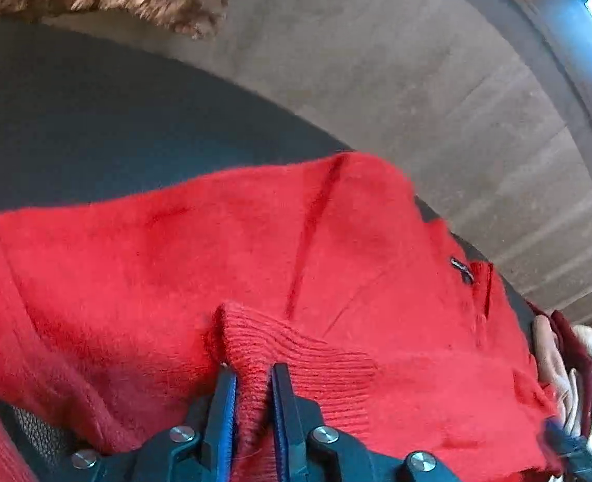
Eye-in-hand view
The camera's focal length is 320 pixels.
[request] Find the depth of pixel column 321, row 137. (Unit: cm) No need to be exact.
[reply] 31 centimeters or so.
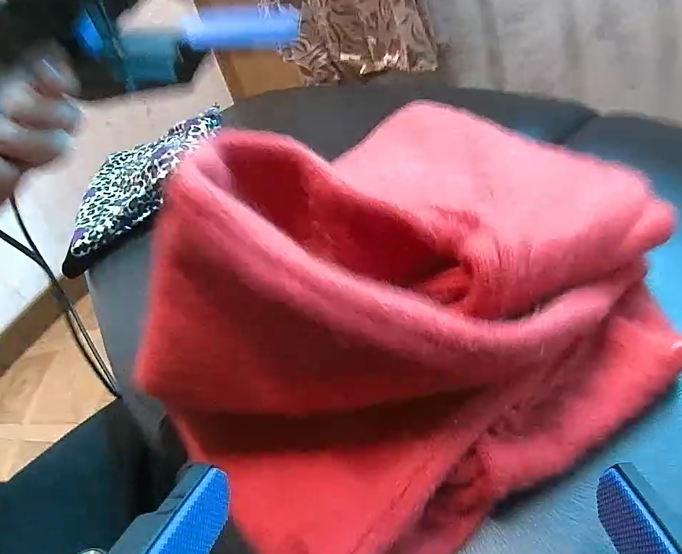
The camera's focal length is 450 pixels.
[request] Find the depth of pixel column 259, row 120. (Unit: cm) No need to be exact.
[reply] 78 centimeters or so.
